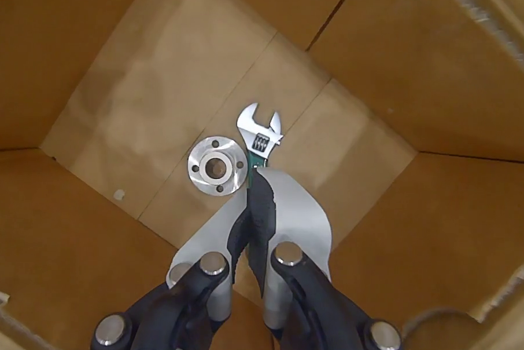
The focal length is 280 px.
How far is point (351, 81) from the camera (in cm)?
23.2
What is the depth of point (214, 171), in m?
0.269
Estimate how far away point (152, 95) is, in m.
0.255
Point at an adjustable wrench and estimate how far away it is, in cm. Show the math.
Position in the image: (261, 129)
Edges: (245, 145), (282, 137)
Size in the image = √((282 - 245)² + (145 - 137)²) = 38 px
Real size ≈ 3.4 cm
Depth = focal length · real size / size in the image = 280 · 3.4 / 38 = 25.1 cm
